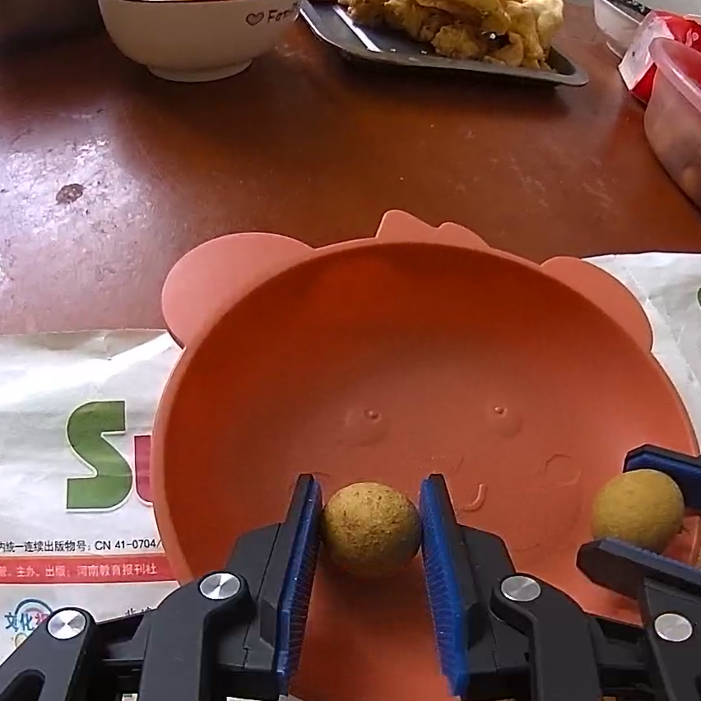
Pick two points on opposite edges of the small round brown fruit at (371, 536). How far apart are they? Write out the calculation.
Actual size ≈ 2.2 cm
Endpoints: (371, 482), (371, 577)
Size in the image = 577 − 482 = 95 px
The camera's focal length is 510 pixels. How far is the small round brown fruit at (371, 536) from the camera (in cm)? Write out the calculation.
Distance from the camera = focal length × actual size ÷ size in the image = 510 × 2.2 ÷ 95 = 11.8 cm
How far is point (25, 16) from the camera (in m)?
0.20
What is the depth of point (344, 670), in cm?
9.9
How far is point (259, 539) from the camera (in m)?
0.10
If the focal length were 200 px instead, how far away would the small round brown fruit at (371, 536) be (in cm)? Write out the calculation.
Distance from the camera = focal length × actual size ÷ size in the image = 200 × 2.2 ÷ 95 = 4.6 cm
